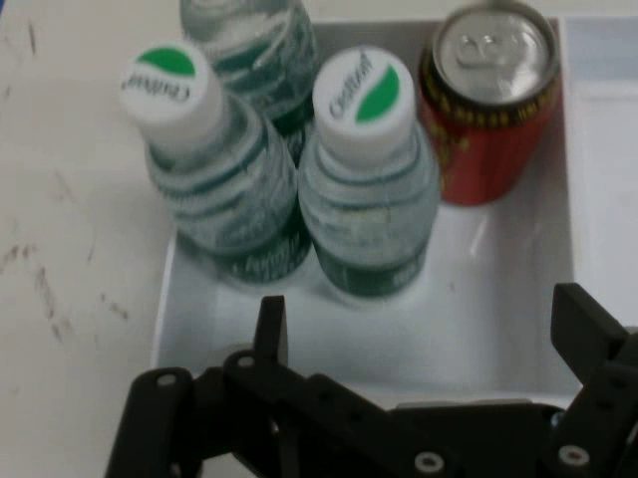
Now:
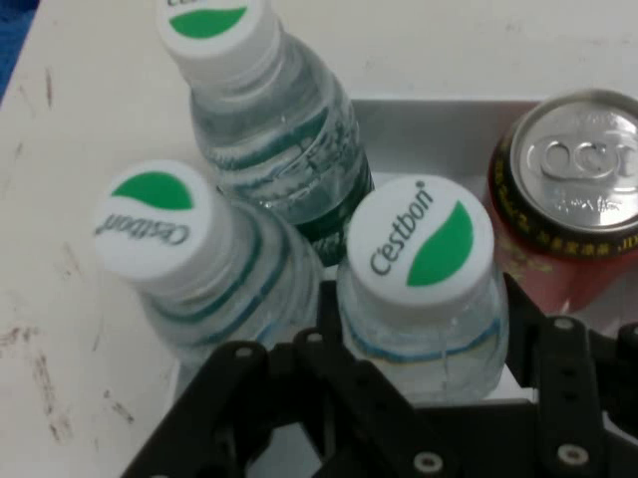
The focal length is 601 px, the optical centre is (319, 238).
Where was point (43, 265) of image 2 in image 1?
[37, 192]
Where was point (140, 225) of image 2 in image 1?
[154, 84]
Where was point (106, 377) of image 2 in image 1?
[101, 283]
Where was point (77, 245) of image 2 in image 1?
[67, 174]
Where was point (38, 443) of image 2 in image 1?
[42, 341]
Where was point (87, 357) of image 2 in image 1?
[82, 267]
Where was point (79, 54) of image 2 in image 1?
[58, 7]
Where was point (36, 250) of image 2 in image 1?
[29, 180]
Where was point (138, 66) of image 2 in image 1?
[114, 16]
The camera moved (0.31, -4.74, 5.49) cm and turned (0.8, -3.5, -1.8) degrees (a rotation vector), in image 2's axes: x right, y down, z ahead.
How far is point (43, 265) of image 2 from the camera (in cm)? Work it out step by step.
Same point in image 1: (37, 192)
Lens distortion: small
Without the rotation = (37, 192) rotated by (-0.8, 3.5, 1.8) degrees = (82, 193)
Disparity in y = 193 - 265 = -72 px
Pixels from centre = 193 - 238 = -45 px
Depth = (focal length · move down - pixels from centre · move ahead) / disparity = (601 · (-4.74) - (-45) · 5.49) / (-72) = (-2848.74 - (-247.05)) / (-72) = -2601.69 / (-72) = 36.1 cm
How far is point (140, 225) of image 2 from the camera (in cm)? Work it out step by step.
Same point in image 1: (154, 84)
Lens distortion: small
Without the rotation = (154, 84) rotated by (-0.8, 3.5, 1.8) degrees = (198, 91)
Disparity in y = 91 - 225 = -134 px
Pixels from centre = 91 - 238 = -147 px
Depth = (focal length · move down - pixels from centre · move ahead) / disparity = (601 · (-4.74) - (-147) · 5.49) / (-134) = (-2848.74 - (-807.03)) / (-134) = -2041.71 / (-134) = 15.2 cm
